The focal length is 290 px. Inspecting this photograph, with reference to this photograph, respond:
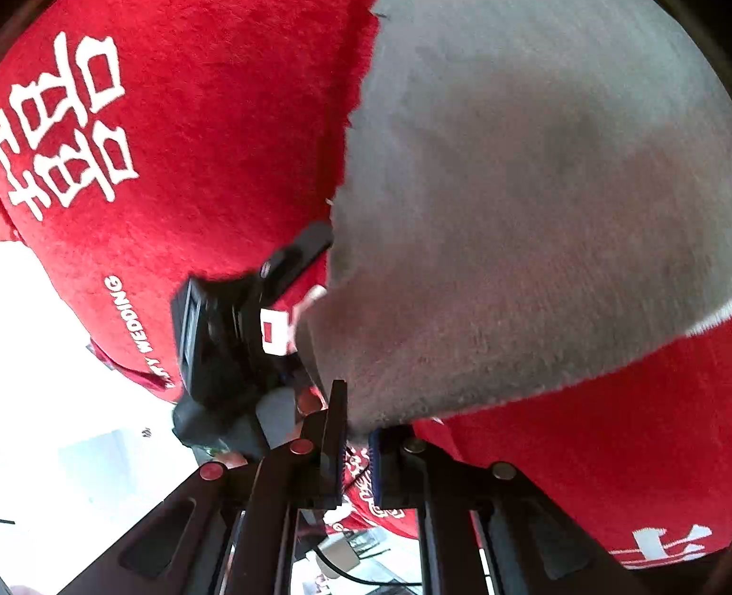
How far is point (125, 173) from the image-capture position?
0.757 ft

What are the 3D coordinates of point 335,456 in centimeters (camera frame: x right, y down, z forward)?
(-0.9, 4.8, 7.8)

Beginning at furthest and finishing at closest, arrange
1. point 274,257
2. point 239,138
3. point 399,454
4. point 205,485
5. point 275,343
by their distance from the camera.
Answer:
1. point 275,343
2. point 239,138
3. point 274,257
4. point 399,454
5. point 205,485

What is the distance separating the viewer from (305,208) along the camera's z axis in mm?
350

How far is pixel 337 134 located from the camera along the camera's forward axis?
287mm

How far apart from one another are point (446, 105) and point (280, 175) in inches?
7.99

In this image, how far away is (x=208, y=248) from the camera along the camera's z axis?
35.7 cm

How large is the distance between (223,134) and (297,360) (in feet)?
0.755

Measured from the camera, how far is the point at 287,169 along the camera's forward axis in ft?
0.962

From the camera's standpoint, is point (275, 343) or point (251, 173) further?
point (275, 343)

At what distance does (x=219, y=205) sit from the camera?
12.00 inches

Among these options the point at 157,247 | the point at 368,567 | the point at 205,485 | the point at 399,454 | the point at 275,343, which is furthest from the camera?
the point at 368,567

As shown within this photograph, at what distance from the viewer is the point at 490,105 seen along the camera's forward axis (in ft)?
0.416

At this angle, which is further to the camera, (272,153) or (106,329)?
(106,329)

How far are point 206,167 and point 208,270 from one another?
0.183m

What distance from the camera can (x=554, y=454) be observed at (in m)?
0.134

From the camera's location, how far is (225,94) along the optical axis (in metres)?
0.190

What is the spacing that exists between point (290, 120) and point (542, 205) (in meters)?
0.242

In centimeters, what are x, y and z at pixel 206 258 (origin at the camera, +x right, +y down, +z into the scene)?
(-22.9, -5.9, 37.3)

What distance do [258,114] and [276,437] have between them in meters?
0.271

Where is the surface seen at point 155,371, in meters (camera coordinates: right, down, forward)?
(-0.535, 0.179, 0.578)

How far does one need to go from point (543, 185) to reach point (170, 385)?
0.865m

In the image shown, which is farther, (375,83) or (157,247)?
(157,247)
